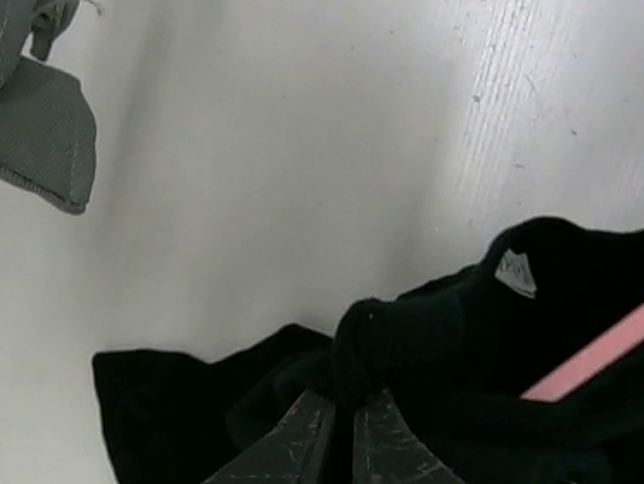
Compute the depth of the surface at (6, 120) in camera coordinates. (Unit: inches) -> 7.2 in
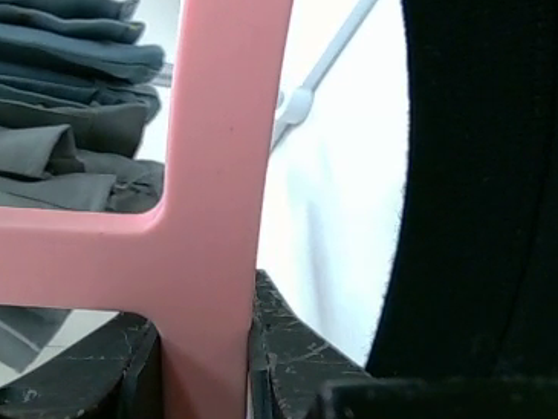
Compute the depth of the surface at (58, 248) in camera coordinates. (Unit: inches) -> 3.6 in
